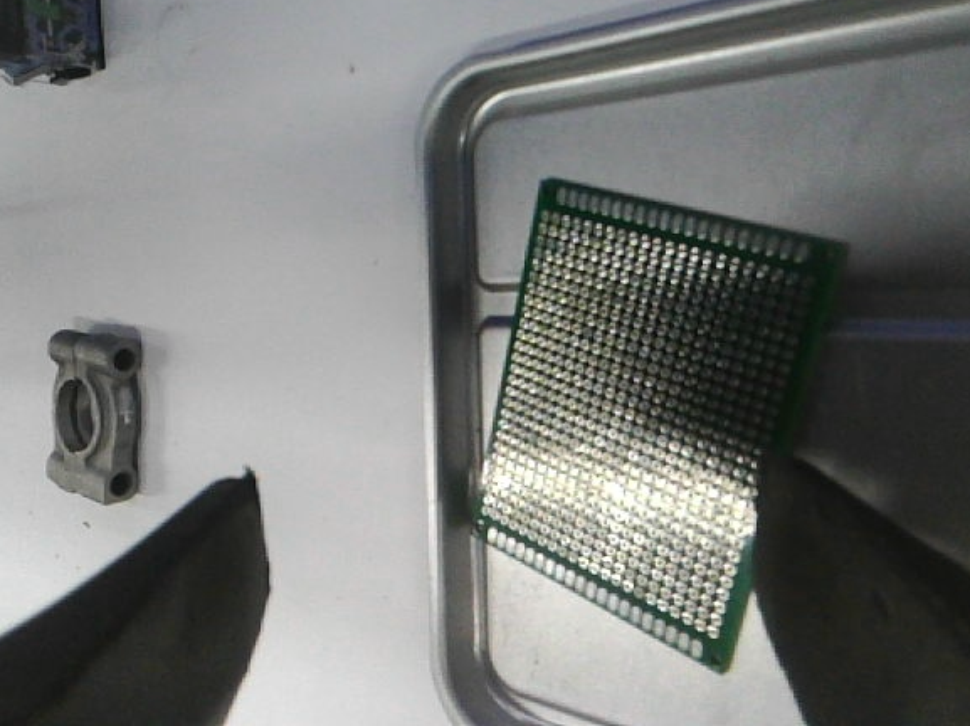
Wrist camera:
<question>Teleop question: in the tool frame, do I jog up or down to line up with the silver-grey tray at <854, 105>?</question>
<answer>up</answer>
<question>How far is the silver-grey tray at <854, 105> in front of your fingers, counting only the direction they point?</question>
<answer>3.8 cm</answer>
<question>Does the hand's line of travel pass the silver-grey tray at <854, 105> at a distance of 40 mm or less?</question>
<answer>no</answer>
